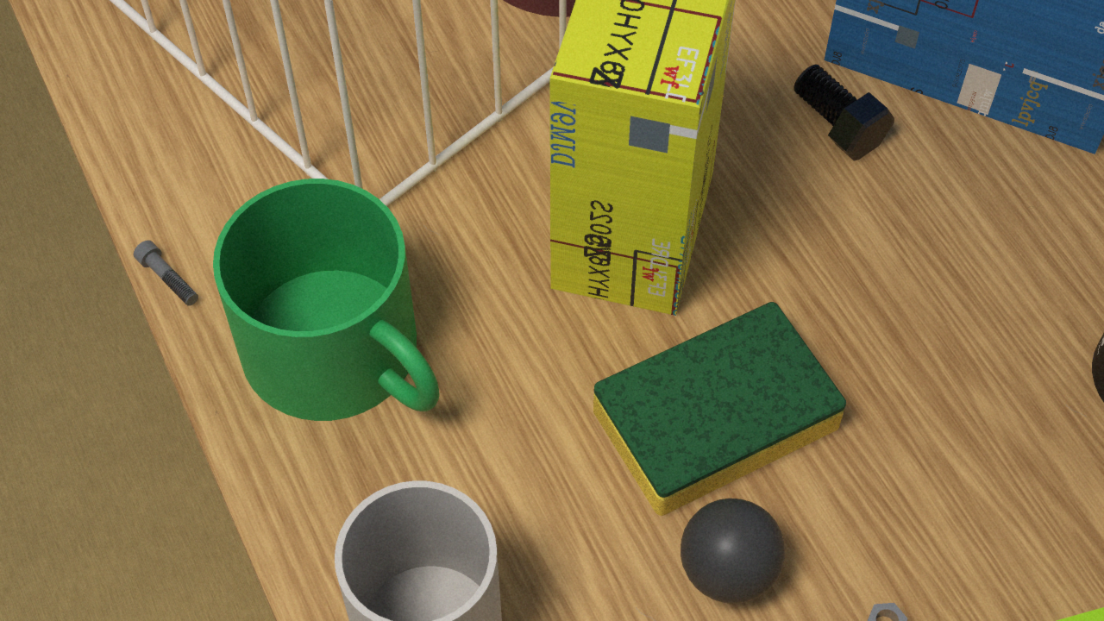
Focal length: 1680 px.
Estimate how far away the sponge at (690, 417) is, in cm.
81.7
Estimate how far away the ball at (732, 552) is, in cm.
73.6
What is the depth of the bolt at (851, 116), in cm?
91.2
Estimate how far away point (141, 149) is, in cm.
91.3
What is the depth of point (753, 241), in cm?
88.0
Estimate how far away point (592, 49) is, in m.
0.730
